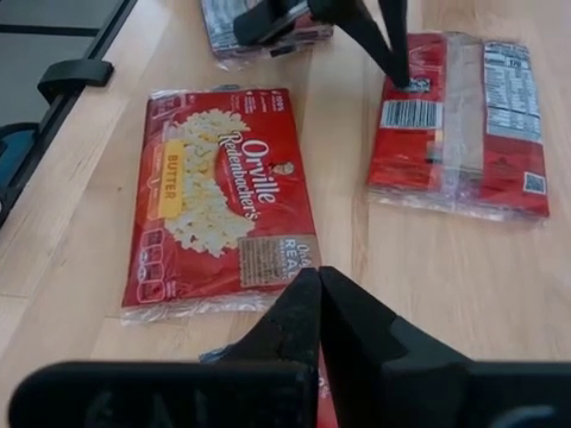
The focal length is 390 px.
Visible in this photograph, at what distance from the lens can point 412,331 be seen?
67mm

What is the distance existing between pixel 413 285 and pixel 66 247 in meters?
0.20

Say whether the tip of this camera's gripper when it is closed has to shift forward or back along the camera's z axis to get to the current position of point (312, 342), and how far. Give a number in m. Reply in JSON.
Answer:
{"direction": "back", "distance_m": 0.046}

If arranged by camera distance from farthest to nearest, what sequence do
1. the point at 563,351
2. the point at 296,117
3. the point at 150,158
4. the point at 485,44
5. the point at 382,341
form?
the point at 485,44, the point at 296,117, the point at 150,158, the point at 563,351, the point at 382,341

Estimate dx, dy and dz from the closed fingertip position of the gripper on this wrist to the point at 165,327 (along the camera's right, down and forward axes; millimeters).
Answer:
(-71, 40, 89)

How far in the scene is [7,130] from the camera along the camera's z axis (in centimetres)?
25.7

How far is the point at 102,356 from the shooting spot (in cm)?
19.2

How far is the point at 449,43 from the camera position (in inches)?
12.41

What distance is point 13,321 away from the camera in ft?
0.67

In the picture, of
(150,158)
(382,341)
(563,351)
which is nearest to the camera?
(382,341)

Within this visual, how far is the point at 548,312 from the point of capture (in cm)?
19.5

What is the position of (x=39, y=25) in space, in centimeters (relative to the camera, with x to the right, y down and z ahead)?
(-25.5, -19.5, 39.0)

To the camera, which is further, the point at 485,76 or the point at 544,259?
the point at 485,76

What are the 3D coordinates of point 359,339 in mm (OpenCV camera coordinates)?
(13, 22, 66)

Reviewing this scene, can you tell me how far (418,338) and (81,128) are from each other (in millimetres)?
291

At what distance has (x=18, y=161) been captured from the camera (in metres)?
0.27

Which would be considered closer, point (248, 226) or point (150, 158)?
point (248, 226)

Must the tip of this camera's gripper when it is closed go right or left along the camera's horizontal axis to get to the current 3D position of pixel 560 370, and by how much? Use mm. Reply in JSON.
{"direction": "right", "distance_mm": 17}

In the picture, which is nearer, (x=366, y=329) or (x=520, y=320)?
(x=366, y=329)

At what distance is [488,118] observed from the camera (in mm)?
263

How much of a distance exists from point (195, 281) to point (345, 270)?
8.1 centimetres

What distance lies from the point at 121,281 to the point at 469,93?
0.27 meters

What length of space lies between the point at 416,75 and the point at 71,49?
12.29 inches

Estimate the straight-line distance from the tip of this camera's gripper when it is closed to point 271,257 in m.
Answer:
0.10

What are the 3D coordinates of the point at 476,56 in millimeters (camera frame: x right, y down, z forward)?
(151, -124, 306)

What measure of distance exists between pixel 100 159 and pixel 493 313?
0.26 meters

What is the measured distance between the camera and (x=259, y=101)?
275mm
